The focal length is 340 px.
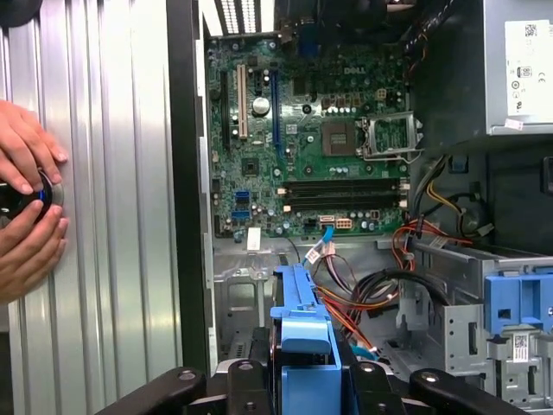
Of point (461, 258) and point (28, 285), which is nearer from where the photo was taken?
point (461, 258)

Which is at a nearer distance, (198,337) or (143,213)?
(198,337)

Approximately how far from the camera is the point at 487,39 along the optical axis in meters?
0.281

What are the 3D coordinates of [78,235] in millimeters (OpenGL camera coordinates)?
(-253, -30, -433)

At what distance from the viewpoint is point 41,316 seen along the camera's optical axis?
1.422ft

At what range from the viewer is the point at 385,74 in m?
0.417

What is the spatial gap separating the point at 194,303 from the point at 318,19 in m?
0.286

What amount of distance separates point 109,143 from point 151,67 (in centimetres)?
10.9

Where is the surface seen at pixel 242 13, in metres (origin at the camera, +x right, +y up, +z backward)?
(-0.036, 0.209, -0.357)

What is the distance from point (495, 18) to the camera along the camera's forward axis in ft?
0.922

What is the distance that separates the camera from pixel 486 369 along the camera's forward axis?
0.288 metres

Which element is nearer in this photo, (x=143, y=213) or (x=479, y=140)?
(x=479, y=140)

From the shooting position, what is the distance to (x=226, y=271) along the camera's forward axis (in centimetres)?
31.7

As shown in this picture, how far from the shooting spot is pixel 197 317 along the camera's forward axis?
0.267m

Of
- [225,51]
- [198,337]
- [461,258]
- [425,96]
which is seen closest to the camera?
[198,337]

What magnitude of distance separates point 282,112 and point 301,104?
27 mm

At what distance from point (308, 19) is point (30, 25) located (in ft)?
1.136

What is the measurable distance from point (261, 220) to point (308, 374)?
12.11 inches

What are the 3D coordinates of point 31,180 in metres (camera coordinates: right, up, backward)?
(-0.278, 0.036, -0.383)

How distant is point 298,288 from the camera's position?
177 mm

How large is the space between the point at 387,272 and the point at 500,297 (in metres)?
0.125

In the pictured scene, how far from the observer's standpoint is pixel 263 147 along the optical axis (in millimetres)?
417

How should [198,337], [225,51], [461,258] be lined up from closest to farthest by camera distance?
[198,337] → [461,258] → [225,51]
